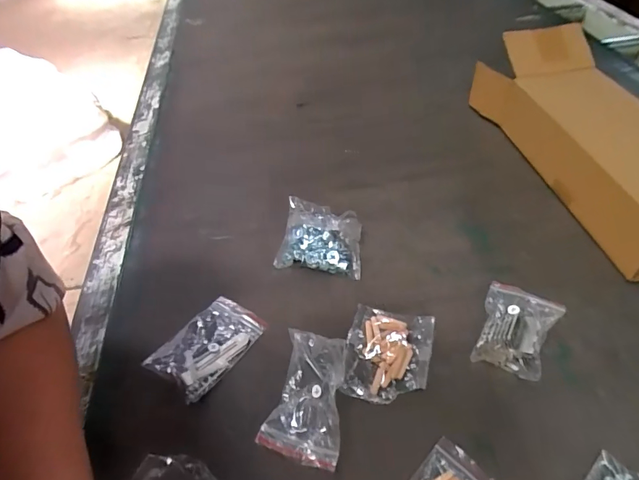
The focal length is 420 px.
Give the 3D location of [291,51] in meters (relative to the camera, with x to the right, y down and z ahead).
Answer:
(-0.058, -0.390, 0.862)

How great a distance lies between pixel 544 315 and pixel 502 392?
91 millimetres

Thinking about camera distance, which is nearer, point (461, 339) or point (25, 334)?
point (25, 334)

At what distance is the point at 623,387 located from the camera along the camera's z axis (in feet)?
1.19

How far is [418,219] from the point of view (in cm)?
51.9

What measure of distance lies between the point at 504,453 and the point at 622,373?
5.37 inches

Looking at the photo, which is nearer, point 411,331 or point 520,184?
point 411,331

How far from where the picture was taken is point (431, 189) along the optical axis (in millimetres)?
567

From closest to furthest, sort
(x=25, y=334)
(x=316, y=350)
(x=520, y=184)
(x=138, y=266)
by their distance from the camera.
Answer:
1. (x=25, y=334)
2. (x=316, y=350)
3. (x=138, y=266)
4. (x=520, y=184)

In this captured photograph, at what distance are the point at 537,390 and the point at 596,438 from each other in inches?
2.04

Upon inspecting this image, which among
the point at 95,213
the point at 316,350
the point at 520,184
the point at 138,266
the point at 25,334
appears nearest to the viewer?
the point at 25,334

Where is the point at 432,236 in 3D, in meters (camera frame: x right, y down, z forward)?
(0.134, -0.004, 0.494)

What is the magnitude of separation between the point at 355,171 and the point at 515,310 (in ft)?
0.88

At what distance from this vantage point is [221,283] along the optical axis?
1.572 ft

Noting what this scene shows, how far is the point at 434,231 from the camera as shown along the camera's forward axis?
503mm

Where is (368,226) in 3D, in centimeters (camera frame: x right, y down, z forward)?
(6.0, -1.6, 51.4)

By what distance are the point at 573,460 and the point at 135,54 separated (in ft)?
8.74

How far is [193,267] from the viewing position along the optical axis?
49.8 centimetres

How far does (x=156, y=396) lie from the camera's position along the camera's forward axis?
0.38 metres

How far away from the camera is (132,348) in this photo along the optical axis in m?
0.43

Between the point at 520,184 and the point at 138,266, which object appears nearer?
the point at 138,266

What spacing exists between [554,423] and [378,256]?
0.744 ft

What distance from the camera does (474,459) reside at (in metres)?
0.33
